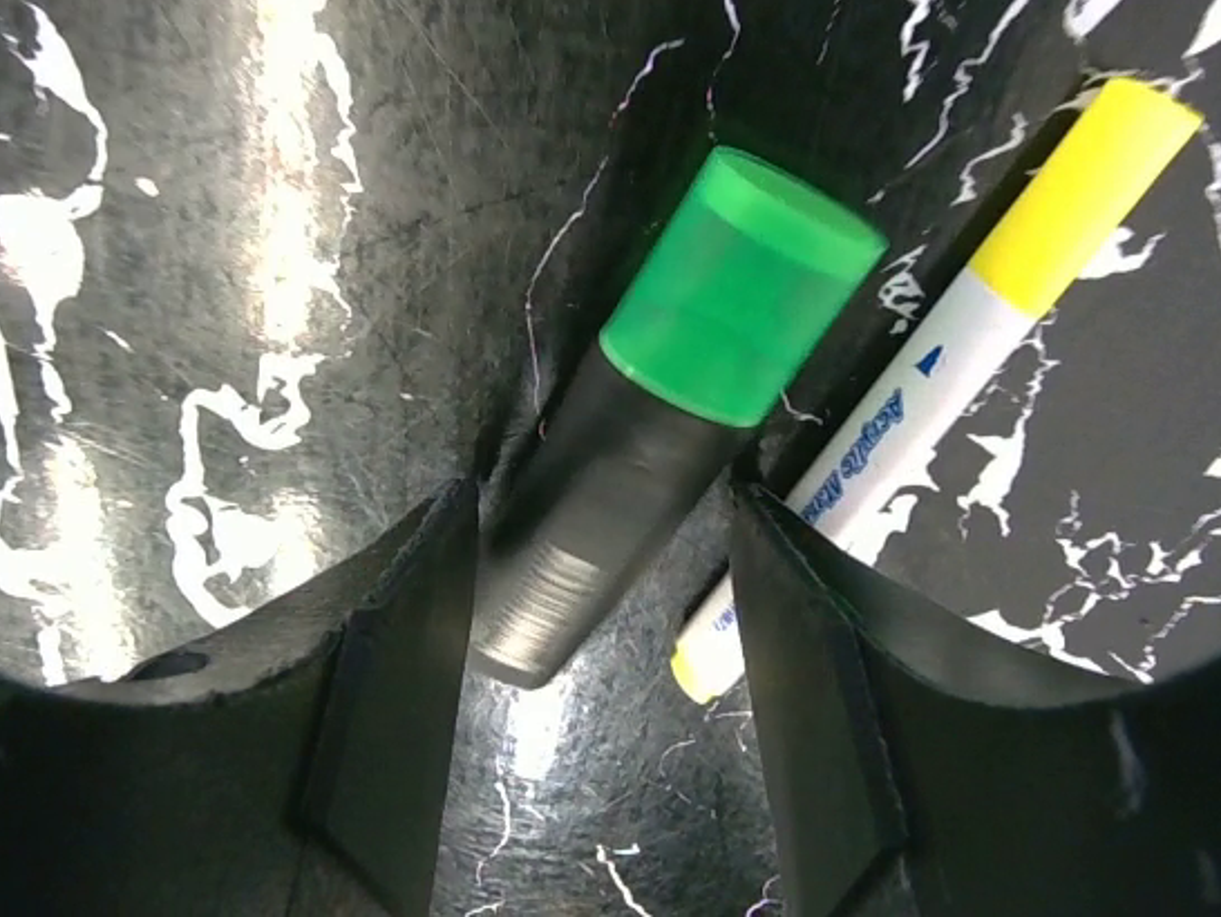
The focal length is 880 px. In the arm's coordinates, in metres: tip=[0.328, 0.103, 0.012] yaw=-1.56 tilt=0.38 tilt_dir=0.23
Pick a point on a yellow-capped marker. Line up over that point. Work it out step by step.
Yellow-capped marker: pixel (1132, 128)
Where the gripper would land: (597, 503)
Error right in the picture ≈ 0.069 m
Error up in the picture ≈ 0.064 m
Picture right, in the arm's axes = (cos(yaw), sin(yaw)) = (cos(-1.56), sin(-1.56)) = (0.011, -1.000)
Picture up, in the arm's axes = (-sin(yaw), cos(yaw)) = (1.000, 0.011)
Move = error right · picture right + error up · picture up = 0.069 · (0.011, -1.000) + 0.064 · (1.000, 0.011) = (0.065, -0.068) m
Target = tip + move = (0.328, 0.103) + (0.065, -0.068) = (0.393, 0.035) m
Distance to move = √(0.065² + (-0.068)²) = 0.094 m
Lined up before moving (within 0.02 m)? 0.094 ≥ 0.02, so no
